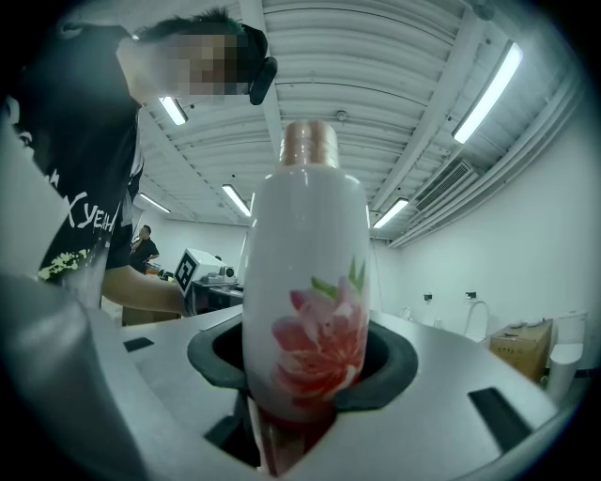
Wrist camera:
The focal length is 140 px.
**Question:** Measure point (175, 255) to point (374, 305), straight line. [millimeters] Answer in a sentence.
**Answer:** distance from point (175, 255) to point (374, 305) is roughly 7641 millimeters

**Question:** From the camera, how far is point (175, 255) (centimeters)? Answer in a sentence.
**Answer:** In camera coordinates, point (175, 255) has a depth of 467.3 centimeters.

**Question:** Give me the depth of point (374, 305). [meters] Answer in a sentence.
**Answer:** The distance between the lens and point (374, 305) is 3.935 meters.

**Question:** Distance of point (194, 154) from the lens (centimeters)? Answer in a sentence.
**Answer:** Point (194, 154) lies at roughly 213.2 centimeters from the camera.

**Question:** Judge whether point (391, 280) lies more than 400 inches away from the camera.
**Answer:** No

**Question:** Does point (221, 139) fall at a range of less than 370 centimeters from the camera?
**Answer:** Yes

